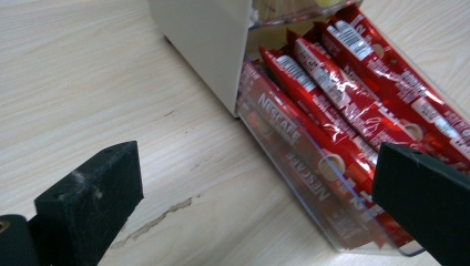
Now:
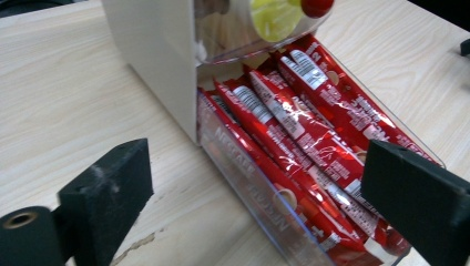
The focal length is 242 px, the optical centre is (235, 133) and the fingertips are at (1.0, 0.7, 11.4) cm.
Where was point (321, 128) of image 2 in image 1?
[367, 99]
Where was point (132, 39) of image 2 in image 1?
[175, 7]
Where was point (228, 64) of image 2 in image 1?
[274, 31]
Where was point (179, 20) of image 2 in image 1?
out of view
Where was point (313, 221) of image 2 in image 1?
[361, 186]
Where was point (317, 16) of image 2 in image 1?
out of view
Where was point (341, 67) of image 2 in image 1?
[387, 40]
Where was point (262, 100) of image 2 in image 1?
[306, 69]
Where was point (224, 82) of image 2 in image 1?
[268, 50]
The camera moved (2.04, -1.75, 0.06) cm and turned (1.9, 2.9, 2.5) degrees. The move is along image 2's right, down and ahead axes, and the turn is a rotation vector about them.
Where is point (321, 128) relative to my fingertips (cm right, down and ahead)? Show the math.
Same point in image 1: (367, 99)
Lens distortion: small
With the camera's turn undone = (367, 99) rotated by (-1.9, -2.9, -2.5) degrees = (350, 103)
Shift in x = 350 - 321 = 29 px
Pixels from centre = 350 - 235 = 115 px
Depth = (focal length * move right - pixels from centre * move ahead) / shift = (242 * 2.04 - 115 * 0.06) / 29 = (493.68 - 6.9) / 29 = 486.78 / 29 = 16.8 cm
Right of the camera = (x - centre x) * depth / focal length = (321 - 235) * 16.8 / 242 = 6.0 cm
Down from the camera = (y - centre y) * depth / focal length = (128 - 133) * 16.8 / 242 = -0.3 cm
From the fingertips = (right, down, depth) - fingertips = (6.0, -0.3, 16.8) - (1.0, 0.7, 11.4) = (5.0, -1.0, 5.4) cm
If I closed now, would that point be between the fingertips? no
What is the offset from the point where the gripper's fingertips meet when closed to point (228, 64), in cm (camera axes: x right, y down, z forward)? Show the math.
Same point in image 1: (274, 31)
Lens distortion: small
With the camera's turn undone = (274, 31) rotated by (-1.9, -2.9, -2.5) degrees = (257, 40)
Shift in x = 257 - 228 = 29 px
Pixels from centre = 257 - 235 = 22 px
Depth = (focal length * move right - pixels from centre * move ahead) / shift = (242 * 2.04 - 22 * 0.06) / 29 = (493.68 - 1.32) / 29 = 492.36 / 29 = 17.0 cm
Right of the camera = (x - centre x) * depth / focal length = (228 - 235) * 17.0 / 242 = -0.5 cm
Down from the camera = (y - centre y) * depth / focal length = (64 - 133) * 17.0 / 242 = -4.8 cm
From the fingertips = (right, down, depth) - fingertips = (-0.5, -4.8, 17.0) - (1.0, 0.7, 11.4) = (-1.5, -5.5, 5.6) cm
If I closed now, would that point be between the fingertips? no
